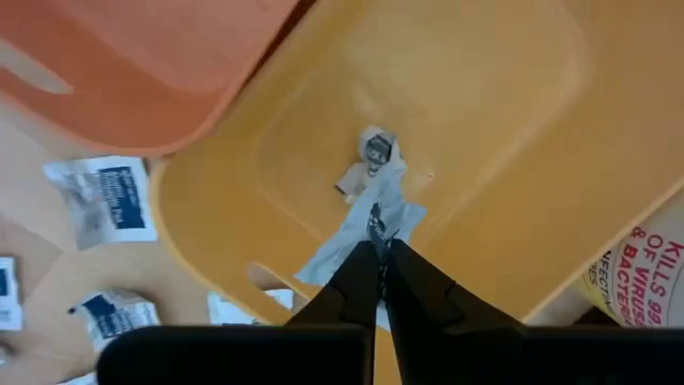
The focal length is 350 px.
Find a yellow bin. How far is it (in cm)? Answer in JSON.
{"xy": [524, 90], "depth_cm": 18.1}
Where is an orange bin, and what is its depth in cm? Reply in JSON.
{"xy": [129, 70], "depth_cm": 15.8}
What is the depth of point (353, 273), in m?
0.079
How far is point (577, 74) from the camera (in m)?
0.179
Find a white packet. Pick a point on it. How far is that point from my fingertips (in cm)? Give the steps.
Where the fingertips would meet: pixel (376, 253), depth ≈ 10.9 cm
White packet: pixel (100, 183), depth ≈ 18.3 cm
Ahead = object depth - fingertip depth = 18.3 - 10.9 = 7.4 cm
Right of the fingertips ≈ -14.0 cm
Down from the fingertips ≈ -2.5 cm
Distance = √(ahead² + right² + down²) = √(7.4² + (-14.0)² + (-2.5)²) = 16.0 cm
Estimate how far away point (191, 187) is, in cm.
13.1
